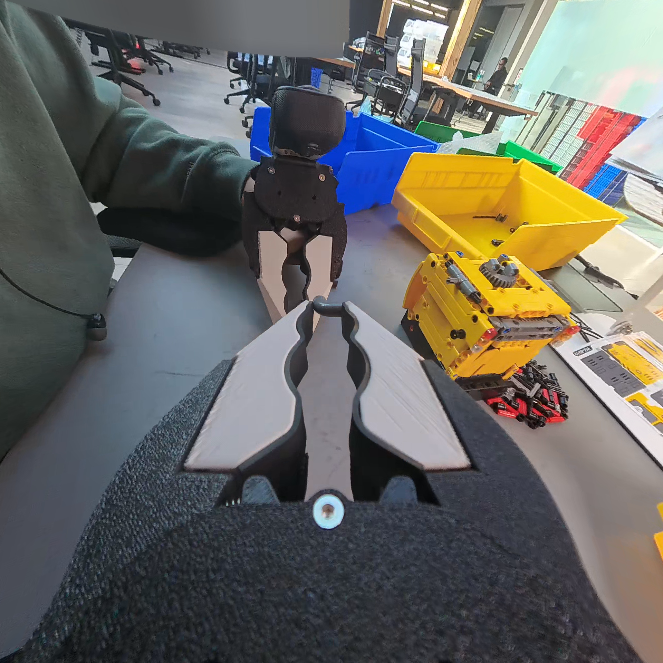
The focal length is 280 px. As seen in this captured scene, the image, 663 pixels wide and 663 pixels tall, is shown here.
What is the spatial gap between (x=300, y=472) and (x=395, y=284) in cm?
26.2

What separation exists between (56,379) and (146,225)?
205mm

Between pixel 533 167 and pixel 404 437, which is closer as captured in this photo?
pixel 404 437

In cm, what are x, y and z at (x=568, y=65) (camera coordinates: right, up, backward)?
(329.2, 369.0, -385.7)

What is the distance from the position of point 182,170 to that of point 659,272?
3918 mm

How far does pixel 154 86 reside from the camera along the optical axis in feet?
10.92

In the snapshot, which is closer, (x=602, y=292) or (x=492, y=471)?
(x=492, y=471)

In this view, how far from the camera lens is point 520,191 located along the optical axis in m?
0.55

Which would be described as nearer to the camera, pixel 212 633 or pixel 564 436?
pixel 212 633

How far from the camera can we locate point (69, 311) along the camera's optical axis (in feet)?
0.68

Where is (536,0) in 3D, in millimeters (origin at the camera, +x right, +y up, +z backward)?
(3278, 5304, -4457)

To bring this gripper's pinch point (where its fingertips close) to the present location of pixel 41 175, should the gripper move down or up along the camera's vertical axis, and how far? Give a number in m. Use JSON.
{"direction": "up", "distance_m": 0.100}

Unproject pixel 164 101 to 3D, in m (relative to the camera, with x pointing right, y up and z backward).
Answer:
(-1.818, 2.511, -3.035)

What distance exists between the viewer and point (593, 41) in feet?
11.69

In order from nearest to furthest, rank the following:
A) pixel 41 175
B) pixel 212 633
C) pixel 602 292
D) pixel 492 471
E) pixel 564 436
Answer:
pixel 212 633 < pixel 492 471 < pixel 41 175 < pixel 564 436 < pixel 602 292

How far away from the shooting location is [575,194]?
1.574 feet

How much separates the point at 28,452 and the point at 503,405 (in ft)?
1.17

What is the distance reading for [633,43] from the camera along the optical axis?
10.481ft

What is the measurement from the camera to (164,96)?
313.7 cm

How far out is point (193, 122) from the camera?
9.040ft

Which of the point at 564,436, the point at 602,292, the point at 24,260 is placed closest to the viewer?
the point at 24,260

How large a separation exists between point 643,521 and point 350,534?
12.16 inches

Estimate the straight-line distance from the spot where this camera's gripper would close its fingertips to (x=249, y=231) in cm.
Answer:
13.0

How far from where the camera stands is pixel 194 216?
0.35m

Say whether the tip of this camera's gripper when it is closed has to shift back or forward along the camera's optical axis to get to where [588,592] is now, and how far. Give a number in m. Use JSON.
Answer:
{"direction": "back", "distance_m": 0.107}

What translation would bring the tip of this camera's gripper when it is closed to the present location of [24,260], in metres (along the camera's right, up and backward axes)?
(-0.202, 0.032, -0.030)

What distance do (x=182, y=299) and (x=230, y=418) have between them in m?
0.24
